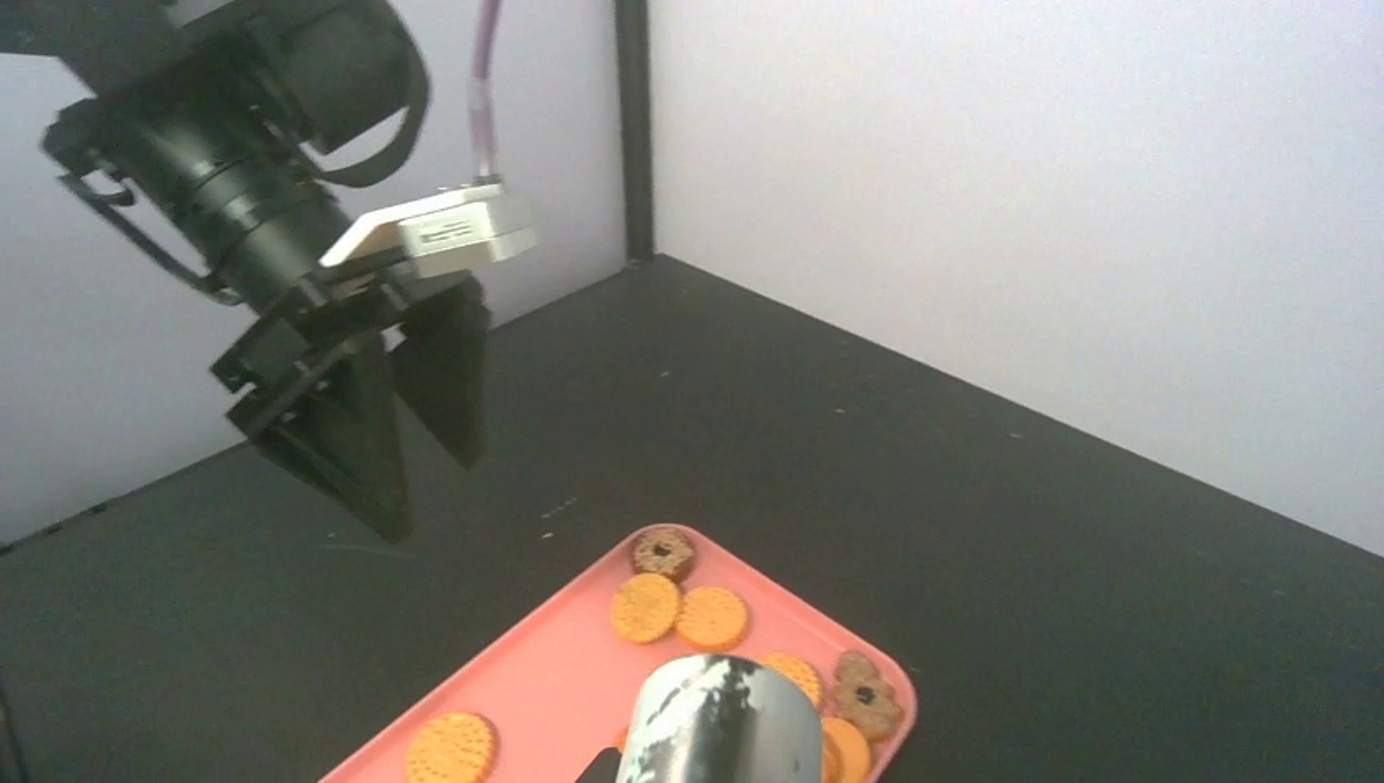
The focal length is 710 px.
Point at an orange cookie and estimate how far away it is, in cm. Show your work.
Pixel: (647, 602)
Edge pixels: (638, 643), (651, 574)
Size in pixels = √((651 - 638)² + (643 - 574)²) = 70 px
Actual size ≈ 4.5 cm
Depth = focal length · actual size / size in pixels = 710 · 4.5 / 70 = 45.6 cm
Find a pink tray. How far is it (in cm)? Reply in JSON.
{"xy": [560, 710], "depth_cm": 41.5}
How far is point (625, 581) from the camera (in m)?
0.475
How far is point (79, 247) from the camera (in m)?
0.536
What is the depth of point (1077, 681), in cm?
43.1
